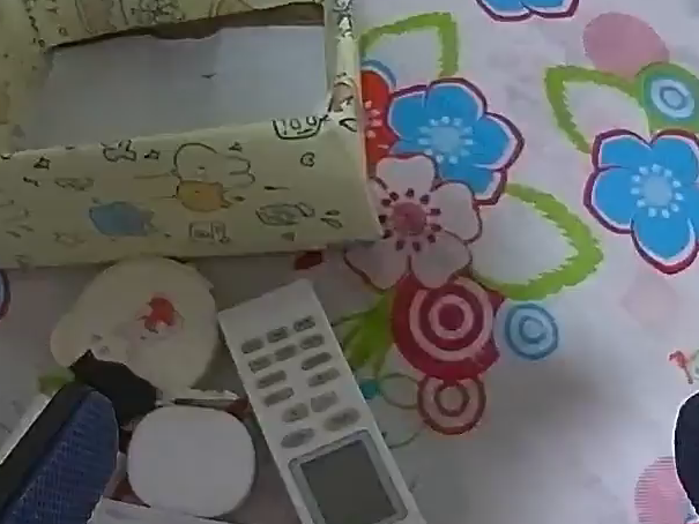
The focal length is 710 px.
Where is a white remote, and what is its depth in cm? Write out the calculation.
Position in the image: (319, 423)
Endpoints: (269, 447), (366, 403)
Apparent size = √((366 - 269)² + (447 - 403)²) = 107 px
True size ≈ 4.3 cm
Distance from the camera = focal length · true size / apparent size = 710 · 4.3 / 107 = 28.5 cm
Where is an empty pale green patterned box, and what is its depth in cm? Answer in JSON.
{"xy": [157, 203], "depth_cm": 27.5}
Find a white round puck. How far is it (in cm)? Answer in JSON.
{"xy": [192, 463], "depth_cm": 26.8}
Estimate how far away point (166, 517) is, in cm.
24.3
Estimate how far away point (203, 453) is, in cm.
27.0
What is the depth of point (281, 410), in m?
0.277
